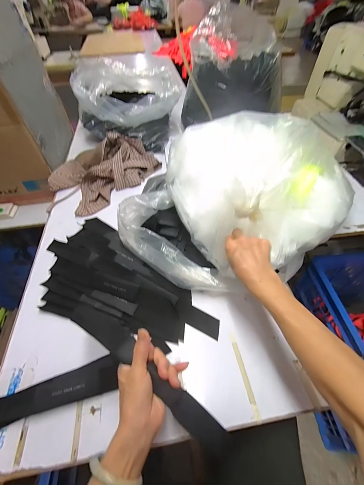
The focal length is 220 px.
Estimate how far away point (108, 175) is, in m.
0.70
